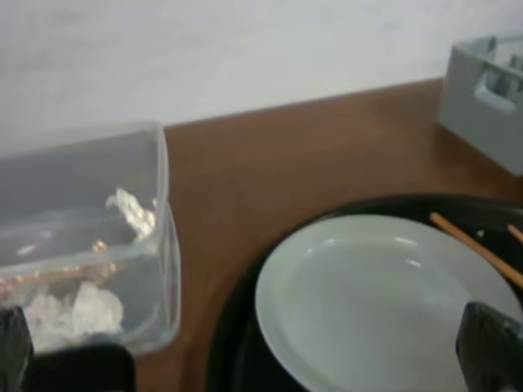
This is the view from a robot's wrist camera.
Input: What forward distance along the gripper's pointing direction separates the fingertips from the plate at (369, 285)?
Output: 0.213m
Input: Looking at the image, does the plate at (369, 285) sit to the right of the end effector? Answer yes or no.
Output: Yes
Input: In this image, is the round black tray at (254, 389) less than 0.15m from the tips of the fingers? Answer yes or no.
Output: No
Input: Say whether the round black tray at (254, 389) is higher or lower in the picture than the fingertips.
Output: Lower
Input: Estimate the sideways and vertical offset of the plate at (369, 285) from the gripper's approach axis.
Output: 0.100m to the right, 0.169m down
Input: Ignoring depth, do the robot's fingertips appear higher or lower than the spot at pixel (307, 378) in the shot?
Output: Higher
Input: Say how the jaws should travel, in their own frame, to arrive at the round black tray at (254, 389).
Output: 0.005m to the right, 0.186m down, 0.129m forward
